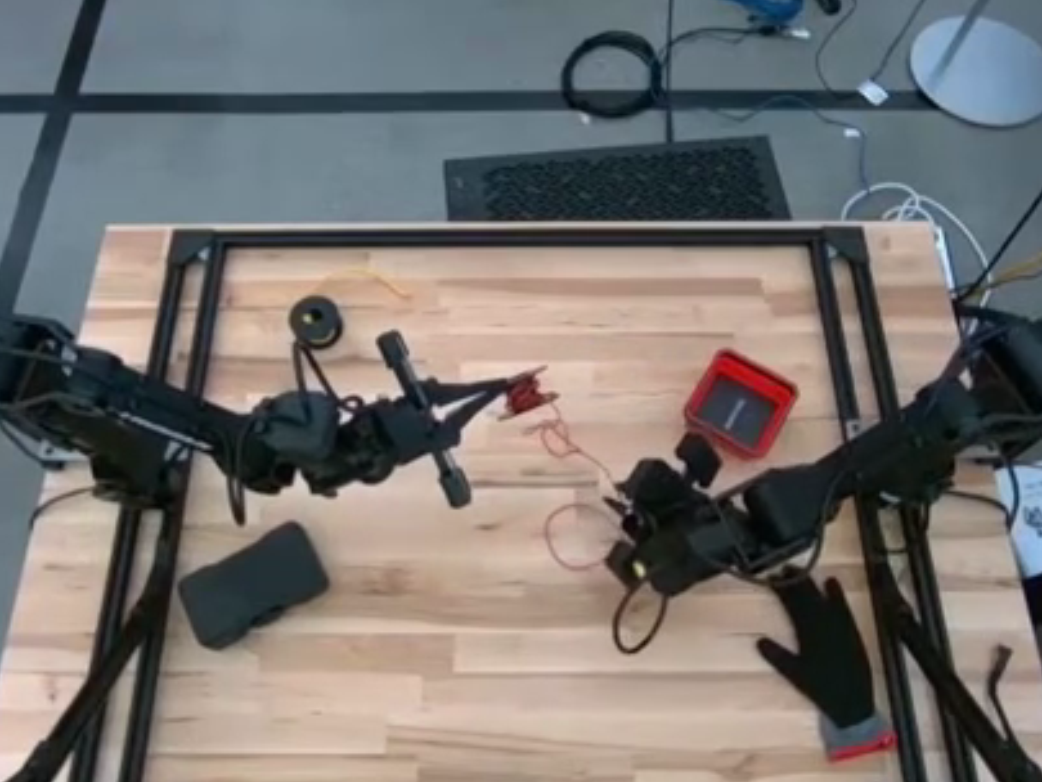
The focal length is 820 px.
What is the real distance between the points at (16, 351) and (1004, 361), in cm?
83.1
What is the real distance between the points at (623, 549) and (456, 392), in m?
0.26
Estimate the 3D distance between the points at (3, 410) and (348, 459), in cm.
28.9
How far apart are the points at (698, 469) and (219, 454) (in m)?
0.51
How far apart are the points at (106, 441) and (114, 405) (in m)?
0.18
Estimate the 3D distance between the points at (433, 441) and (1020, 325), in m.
0.52
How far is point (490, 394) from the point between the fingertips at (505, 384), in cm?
2.0
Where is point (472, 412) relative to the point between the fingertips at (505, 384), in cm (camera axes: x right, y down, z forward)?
-3.2, 2.7, -1.1
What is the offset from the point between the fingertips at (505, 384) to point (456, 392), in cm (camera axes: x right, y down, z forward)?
-4.7, 0.7, -1.5
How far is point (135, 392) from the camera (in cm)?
71.0
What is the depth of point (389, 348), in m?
0.77
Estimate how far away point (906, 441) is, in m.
0.69
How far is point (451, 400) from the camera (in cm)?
78.8
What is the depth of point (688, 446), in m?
0.93
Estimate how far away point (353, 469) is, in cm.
78.2
